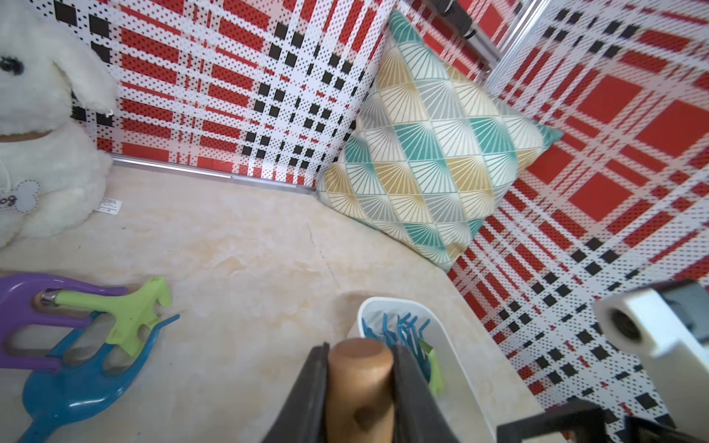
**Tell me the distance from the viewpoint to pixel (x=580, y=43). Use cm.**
53.3 cm

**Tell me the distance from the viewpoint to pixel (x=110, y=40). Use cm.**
36.0 cm

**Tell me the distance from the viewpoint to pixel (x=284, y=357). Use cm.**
32.1 cm

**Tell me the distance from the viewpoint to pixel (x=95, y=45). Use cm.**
35.8 cm

